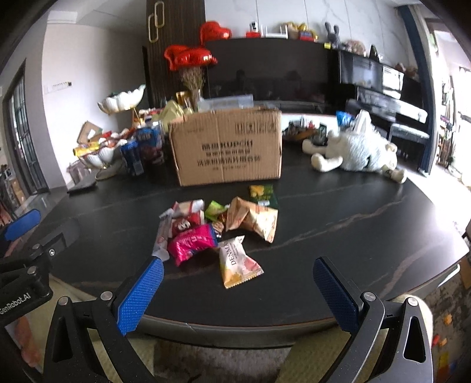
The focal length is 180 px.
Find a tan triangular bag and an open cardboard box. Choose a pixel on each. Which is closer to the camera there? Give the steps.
Tan triangular bag: at (253, 219), depth ≈ 26.3 cm
Open cardboard box: at (226, 147), depth ≈ 35.7 cm
Compare the depths: 26.3 < 35.7
Answer: tan triangular bag
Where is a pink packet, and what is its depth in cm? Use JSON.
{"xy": [191, 243], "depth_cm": 23.3}
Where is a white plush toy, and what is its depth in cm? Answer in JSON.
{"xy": [359, 147], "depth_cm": 39.0}
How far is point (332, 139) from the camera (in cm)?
44.0
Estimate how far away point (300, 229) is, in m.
0.279
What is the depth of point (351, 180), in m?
0.393
